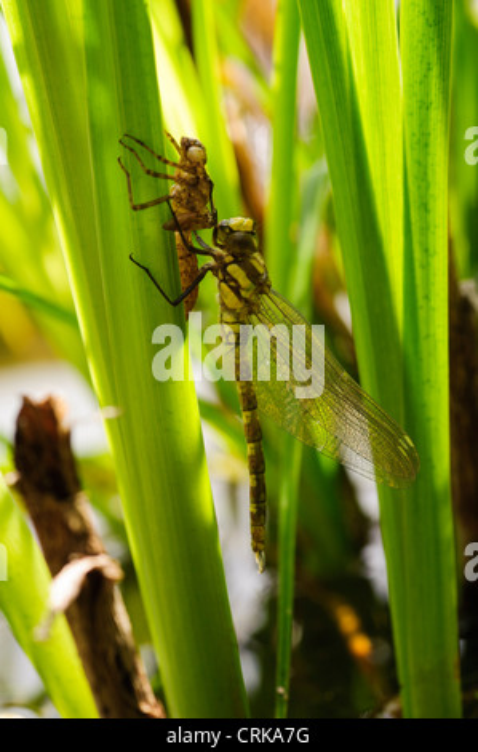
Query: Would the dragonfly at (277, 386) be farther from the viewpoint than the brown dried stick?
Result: Yep
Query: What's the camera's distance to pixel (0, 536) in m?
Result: Around 0.204 metres
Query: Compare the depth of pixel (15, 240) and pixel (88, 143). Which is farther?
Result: Pixel (15, 240)
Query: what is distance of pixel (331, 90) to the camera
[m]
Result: Around 0.195 metres
